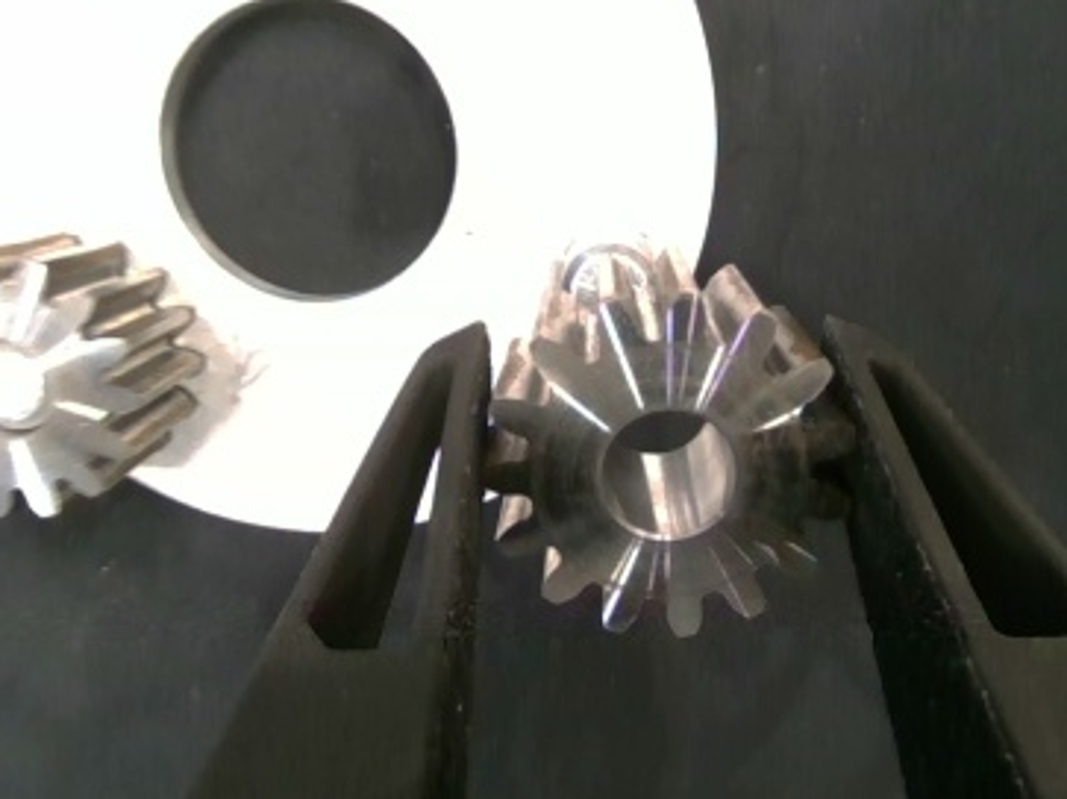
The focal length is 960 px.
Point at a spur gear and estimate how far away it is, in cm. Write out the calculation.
Pixel: (39, 368)
Endpoints: (7, 244), (59, 507)
Apparent span = sqrt((59 - 7)^2 + (507 - 244)^2) = 268 px
Real span: about 4.1 cm
Depth = focal length * real span / apparent span = 960 * 4.1 / 268 = 14.7 cm
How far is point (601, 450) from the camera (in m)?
0.104
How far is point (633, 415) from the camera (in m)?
0.103
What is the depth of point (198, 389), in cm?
17.1
